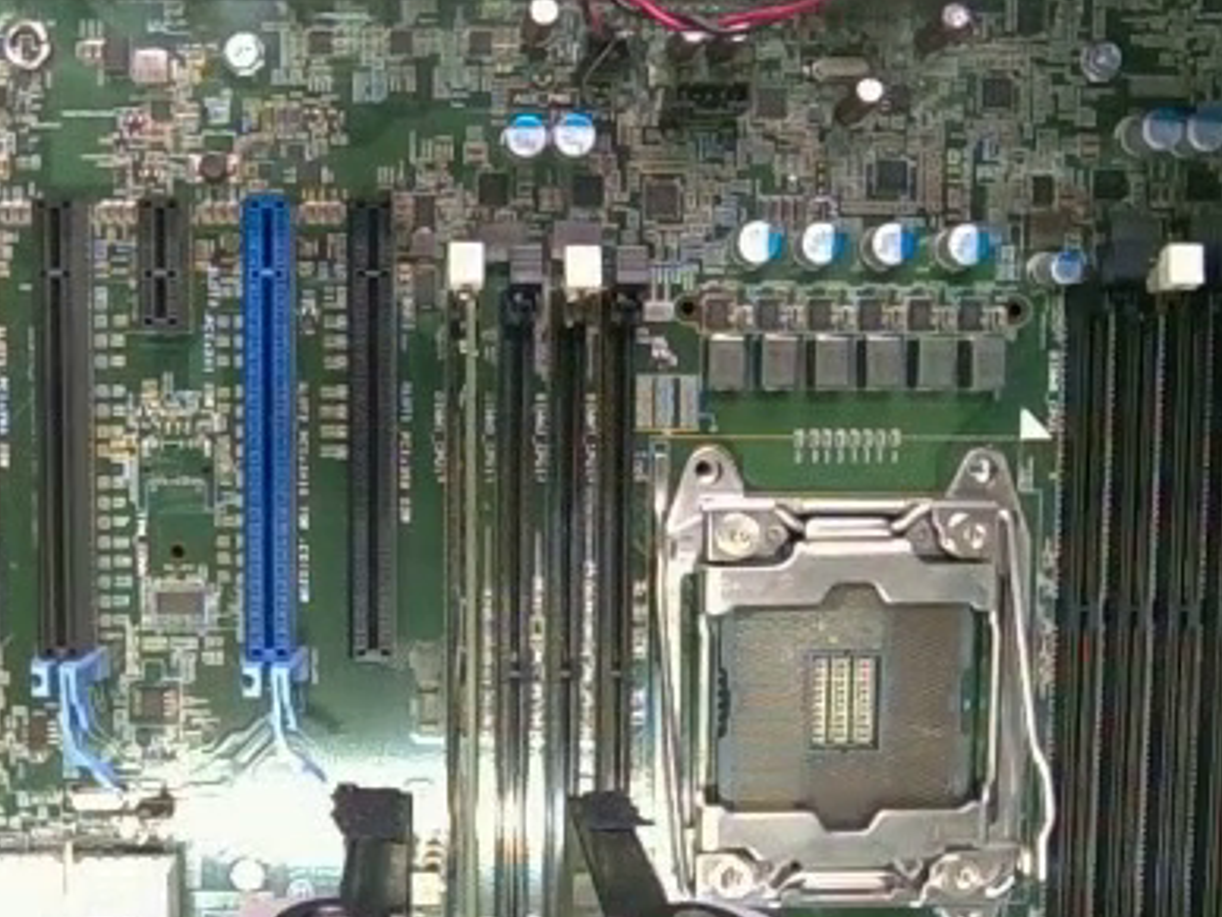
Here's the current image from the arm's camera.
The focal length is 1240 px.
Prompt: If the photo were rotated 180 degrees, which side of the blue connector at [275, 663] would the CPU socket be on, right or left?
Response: left

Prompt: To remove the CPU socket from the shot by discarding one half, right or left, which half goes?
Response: right

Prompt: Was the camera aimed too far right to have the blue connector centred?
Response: yes

